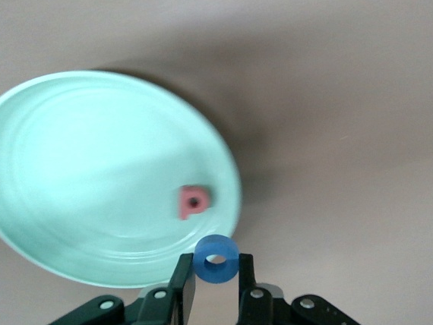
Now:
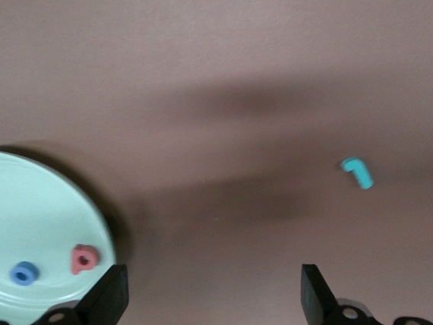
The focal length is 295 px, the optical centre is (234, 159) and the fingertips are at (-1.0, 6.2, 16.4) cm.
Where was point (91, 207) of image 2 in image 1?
[217, 141]
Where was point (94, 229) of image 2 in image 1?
[210, 166]
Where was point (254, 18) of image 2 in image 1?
out of view
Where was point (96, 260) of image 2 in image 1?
[209, 201]
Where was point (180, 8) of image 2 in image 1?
out of view
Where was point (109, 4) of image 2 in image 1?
out of view
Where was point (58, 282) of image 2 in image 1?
[163, 232]
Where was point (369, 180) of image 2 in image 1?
out of view
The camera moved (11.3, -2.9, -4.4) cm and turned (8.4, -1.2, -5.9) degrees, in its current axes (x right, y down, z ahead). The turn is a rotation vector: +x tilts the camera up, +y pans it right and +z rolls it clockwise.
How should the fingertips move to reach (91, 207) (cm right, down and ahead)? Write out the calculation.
Same point in image 1: (217, 141)
Lens distortion: small
Corrected for the turn = (217, 141) rotated by (-8.4, 1.2, 5.9) degrees = (223, 183)
Shift in x = 223 - 91 = 132 px
Pixels from centre = 223 - 234 = -11 px
Depth = (focal length * move right - pixels from centre * move ahead) / shift = (295 * 11.3 - (-11) * (-4.4)) / 132 = (3333.5 - 48.4) / 132 = 3285.1 / 132 = 24.9 cm
Right of the camera = (x - centre x) * depth / focal length = (91 - 234) * 24.9 / 295 = -12.1 cm
Down from the camera = (y - centre y) * depth / focal length = (207 - 159) * 24.9 / 295 = 4.1 cm
Offset = (right, down, depth) - fingertips = (-12.1, 4.1, 24.9) - (-1.0, 6.2, 16.4) = (-11.1, -2.1, 8.5) cm
Would the fingertips close on that exact spot? no
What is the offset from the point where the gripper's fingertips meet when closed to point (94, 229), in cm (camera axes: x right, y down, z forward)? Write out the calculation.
Same point in image 1: (210, 166)
Lens distortion: small
Corrected for the turn = (210, 166) rotated by (-8.4, 1.2, 5.9) degrees = (213, 207)
Shift in x = 213 - 94 = 119 px
Pixels from centre = 213 - 234 = -21 px
Depth = (focal length * move right - pixels from centre * move ahead) / shift = (295 * 11.3 - (-21) * (-4.4)) / 119 = (3333.5 - 92.4) / 119 = 3241.1 / 119 = 27.2 cm
Right of the camera = (x - centre x) * depth / focal length = (94 - 234) * 27.2 / 295 = -12.9 cm
Down from the camera = (y - centre y) * depth / focal length = (229 - 159) * 27.2 / 295 = 6.5 cm
Offset = (right, down, depth) - fingertips = (-12.9, 6.5, 27.2) - (-1.0, 6.2, 16.4) = (-11.9, 0.3, 10.8) cm
Would the fingertips close on that exact spot? no
